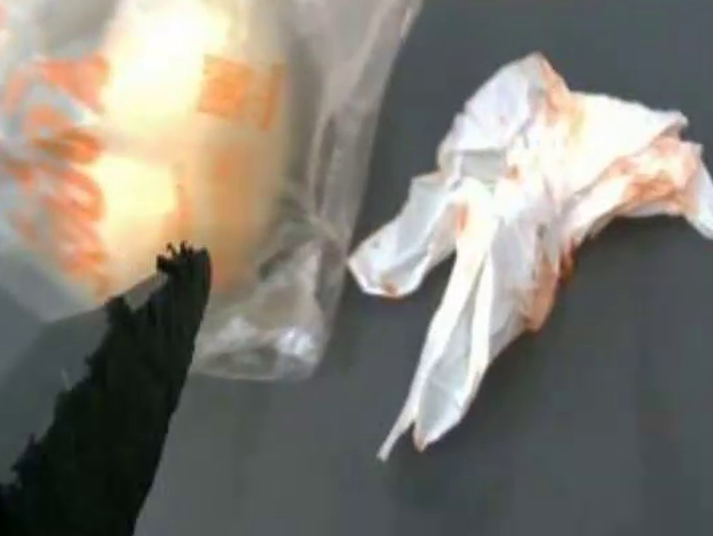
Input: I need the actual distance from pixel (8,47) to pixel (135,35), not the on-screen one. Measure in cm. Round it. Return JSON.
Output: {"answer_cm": 3}
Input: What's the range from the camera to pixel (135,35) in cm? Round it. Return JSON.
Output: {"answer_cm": 14}
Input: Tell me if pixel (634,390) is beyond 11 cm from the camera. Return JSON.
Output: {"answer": true}
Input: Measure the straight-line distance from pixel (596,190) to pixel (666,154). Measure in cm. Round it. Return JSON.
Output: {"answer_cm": 2}
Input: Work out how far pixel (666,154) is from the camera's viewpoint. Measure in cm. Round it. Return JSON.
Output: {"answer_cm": 17}
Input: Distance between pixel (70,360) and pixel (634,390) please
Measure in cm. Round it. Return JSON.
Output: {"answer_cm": 13}
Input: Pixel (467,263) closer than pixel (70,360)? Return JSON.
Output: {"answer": false}
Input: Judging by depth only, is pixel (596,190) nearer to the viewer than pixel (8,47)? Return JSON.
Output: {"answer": false}
